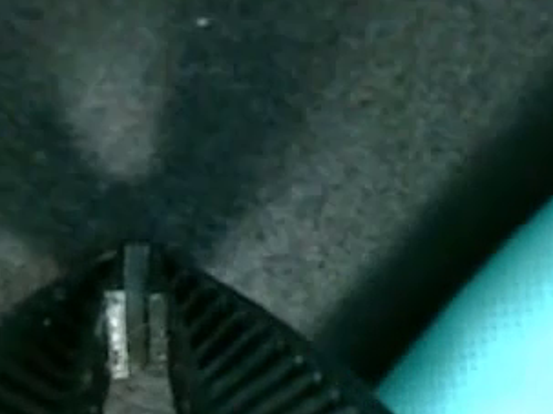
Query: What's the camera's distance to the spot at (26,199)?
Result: 135 mm.
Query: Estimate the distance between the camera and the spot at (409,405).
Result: 152 mm.
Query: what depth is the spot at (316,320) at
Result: 150 mm.
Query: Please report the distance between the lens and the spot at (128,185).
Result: 135 mm.
